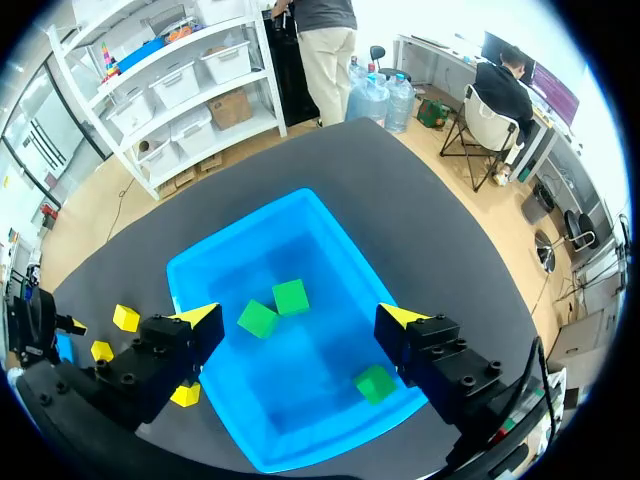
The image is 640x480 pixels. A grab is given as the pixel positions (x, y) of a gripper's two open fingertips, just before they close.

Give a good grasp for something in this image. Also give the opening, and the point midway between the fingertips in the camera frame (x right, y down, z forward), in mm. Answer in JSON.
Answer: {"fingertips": [[264, 289], [290, 329]], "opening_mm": 52, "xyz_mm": [-32, 80, 212]}

